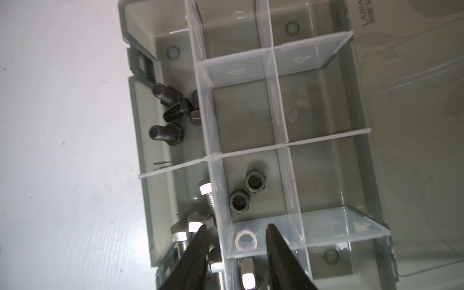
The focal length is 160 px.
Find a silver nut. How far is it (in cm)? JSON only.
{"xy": [255, 179], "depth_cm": 17.8}
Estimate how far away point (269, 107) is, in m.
0.184
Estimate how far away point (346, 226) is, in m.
0.137
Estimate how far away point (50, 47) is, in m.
0.203
